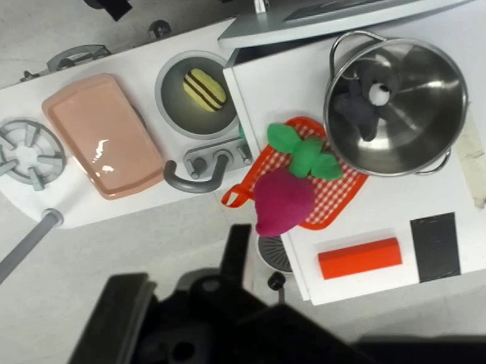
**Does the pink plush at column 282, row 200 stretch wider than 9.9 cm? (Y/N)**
N.

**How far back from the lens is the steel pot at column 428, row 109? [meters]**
0.401 m.

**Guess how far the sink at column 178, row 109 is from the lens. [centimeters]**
82.2 cm.

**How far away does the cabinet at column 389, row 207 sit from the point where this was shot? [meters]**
0.480 m.

